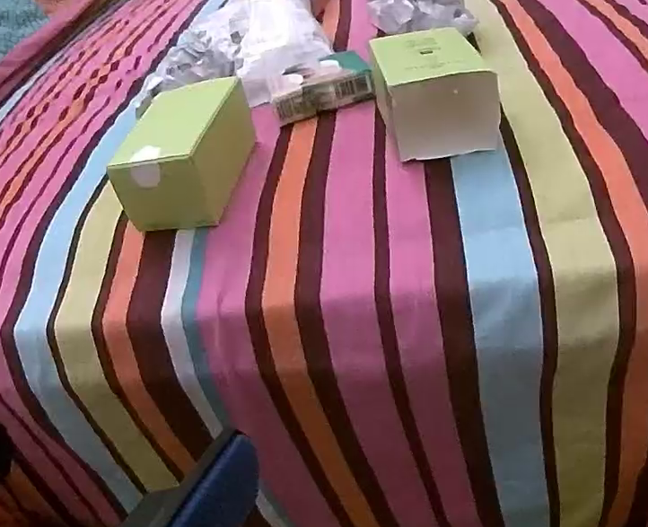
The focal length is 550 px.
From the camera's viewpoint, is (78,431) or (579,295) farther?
(78,431)

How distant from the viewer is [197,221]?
11.62 inches

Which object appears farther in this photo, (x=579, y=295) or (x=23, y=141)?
(x=23, y=141)

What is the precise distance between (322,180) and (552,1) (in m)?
0.330

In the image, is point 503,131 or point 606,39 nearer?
point 503,131

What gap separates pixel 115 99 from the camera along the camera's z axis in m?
0.488

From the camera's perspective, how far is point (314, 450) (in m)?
0.293

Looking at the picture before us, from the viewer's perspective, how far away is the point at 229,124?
12.04 inches

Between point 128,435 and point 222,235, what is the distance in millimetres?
137

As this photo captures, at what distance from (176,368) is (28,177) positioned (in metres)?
0.267

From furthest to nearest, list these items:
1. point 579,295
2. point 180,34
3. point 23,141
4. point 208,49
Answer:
point 180,34 → point 23,141 → point 208,49 → point 579,295

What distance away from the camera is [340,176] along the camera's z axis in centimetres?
29.6

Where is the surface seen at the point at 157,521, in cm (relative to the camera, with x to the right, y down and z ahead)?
(-3.0, 4.1, 8.3)

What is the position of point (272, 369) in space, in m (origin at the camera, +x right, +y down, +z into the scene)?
(-0.026, 0.050, 0.263)

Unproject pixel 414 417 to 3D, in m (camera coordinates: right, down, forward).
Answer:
(0.043, 0.077, 0.267)

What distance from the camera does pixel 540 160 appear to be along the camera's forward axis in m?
0.269

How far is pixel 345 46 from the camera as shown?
438mm

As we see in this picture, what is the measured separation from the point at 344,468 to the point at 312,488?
31mm

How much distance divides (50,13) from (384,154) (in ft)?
2.337

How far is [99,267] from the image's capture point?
0.309m

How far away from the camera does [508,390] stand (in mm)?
251

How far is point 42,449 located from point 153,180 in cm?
21.4

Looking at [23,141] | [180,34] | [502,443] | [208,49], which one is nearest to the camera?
[502,443]
